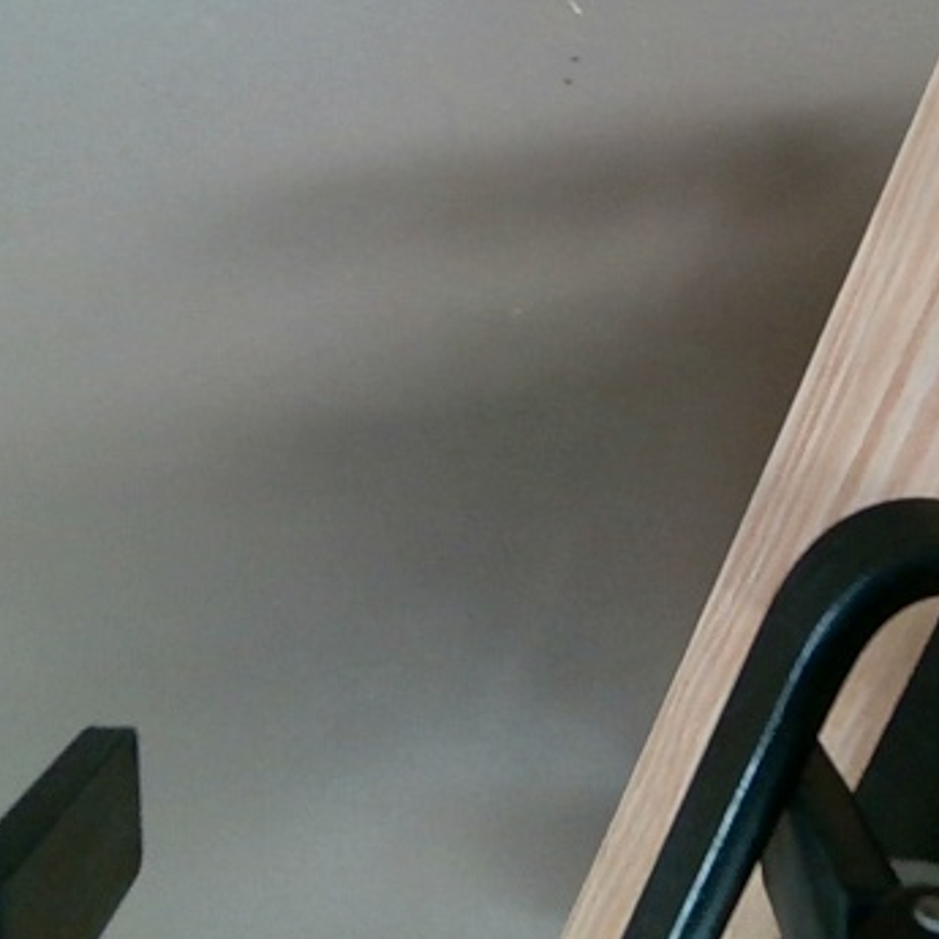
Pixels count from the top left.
> Horizontally speaking, is the handle at column 866, row 589 right of the tool tip?
yes
> Measure how far the handle at column 866, row 589 sits above or below the gripper's centerline in the wrist view. Answer in a sentence.
To line the gripper up with the handle at column 866, row 589 in its own frame, it must move 3.0 cm up.
